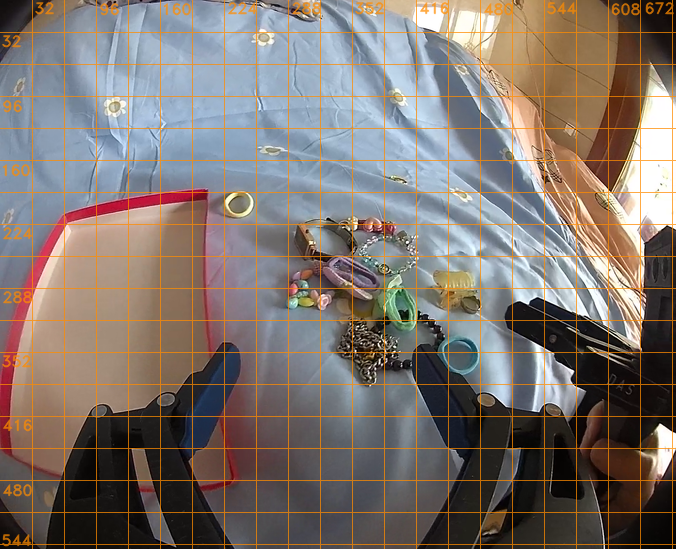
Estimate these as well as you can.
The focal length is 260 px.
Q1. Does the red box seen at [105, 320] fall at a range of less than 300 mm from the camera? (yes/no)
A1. yes

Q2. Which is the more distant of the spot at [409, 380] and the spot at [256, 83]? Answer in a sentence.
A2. For the spot at [409, 380] versus the spot at [256, 83], the deeper object is the spot at [256, 83].

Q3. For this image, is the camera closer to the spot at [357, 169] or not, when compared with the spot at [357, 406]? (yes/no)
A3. no

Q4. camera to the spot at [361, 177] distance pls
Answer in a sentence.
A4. The camera sees the spot at [361, 177] at a depth of 355 mm.

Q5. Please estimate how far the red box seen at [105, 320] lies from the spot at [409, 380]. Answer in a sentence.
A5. A straight line from the red box seen at [105, 320] to the spot at [409, 380] would be 254 mm long.

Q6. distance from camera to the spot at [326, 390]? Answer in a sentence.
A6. As far as I can tell, the spot at [326, 390] is 163 mm from the camera.

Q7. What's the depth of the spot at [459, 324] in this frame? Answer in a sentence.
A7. The estimated depth of the spot at [459, 324] from the camera is 216 mm.

